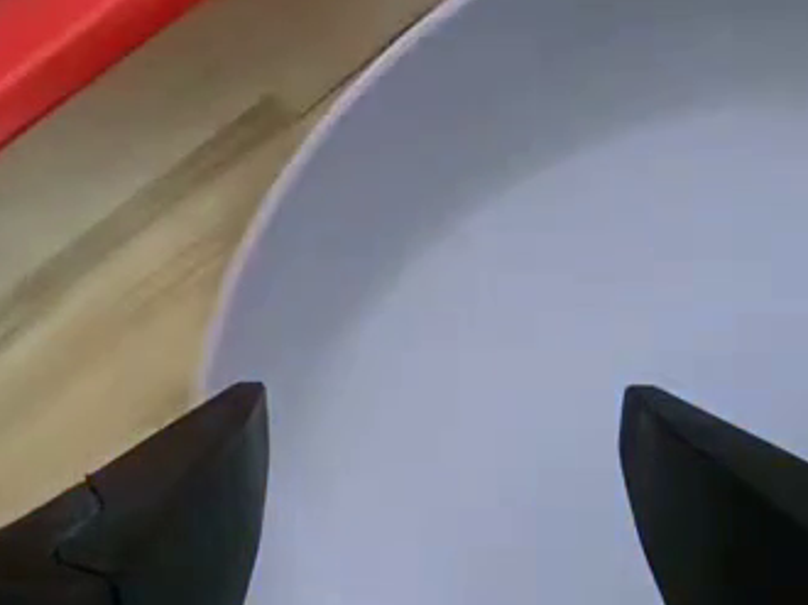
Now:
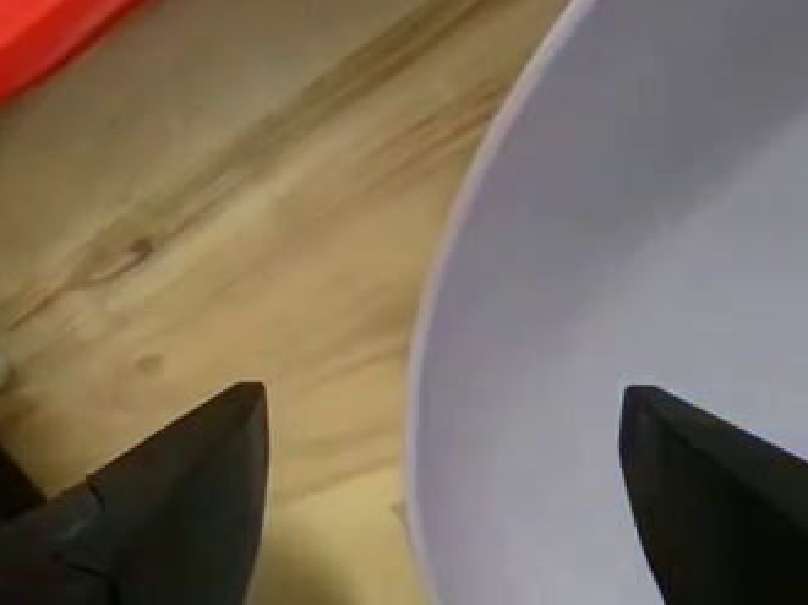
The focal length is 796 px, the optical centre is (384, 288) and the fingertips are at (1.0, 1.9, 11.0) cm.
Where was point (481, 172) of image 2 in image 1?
[241, 270]
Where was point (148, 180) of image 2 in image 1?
out of view
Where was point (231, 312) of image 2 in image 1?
[26, 426]
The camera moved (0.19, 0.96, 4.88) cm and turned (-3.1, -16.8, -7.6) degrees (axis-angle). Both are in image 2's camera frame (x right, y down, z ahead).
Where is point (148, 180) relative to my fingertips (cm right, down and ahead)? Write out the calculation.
In image 1: out of view, so can't triangulate
Estimated depth ≈ 15.9 cm
Right of the camera = (x - centre x) · depth / focal length = (148 - 384) · 15.9 / 796 = -4.7 cm
Down from the camera = (y - centre y) · depth / focal length = (180 - 288) · 15.9 / 796 = -2.2 cm
Offset = (right, down, depth) - fingertips = (-4.7, -2.2, 15.9) - (1.0, 1.9, 11.0) = (-5.7, -4.1, 4.9) cm
If I closed now, would that point be between the fingertips? no
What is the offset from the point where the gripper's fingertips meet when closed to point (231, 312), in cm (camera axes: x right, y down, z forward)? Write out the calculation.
In image 1: (26, 426)
Lens distortion: small
With the camera's turn undone = (26, 426) rotated by (3.1, 16.8, 7.6) degrees = (271, 343)
Parallax in x = 271 - 231 = 40 px
Pixels from centre = 271 - 384 = -113 px
Depth = (focal length · move right - pixels from centre · move ahead) / parallax = (796 · 0.19 - (-113) · 4.88) / 40 = (151.24 - (-551.44)) / 40 = 702.68 / 40 = 17.6 cm
Right of the camera = (x - centre x) · depth / focal length = (231 - 384) · 17.6 / 796 = -3.4 cm
Down from the camera = (y - centre y) · depth / focal length = (312 - 288) · 17.6 / 796 = 0.5 cm
Offset = (right, down, depth) - fingertips = (-3.4, 0.5, 17.6) - (1.0, 1.9, 11.0) = (-4.4, -1.4, 6.6) cm
If I closed now, would that point be between the fingertips? no
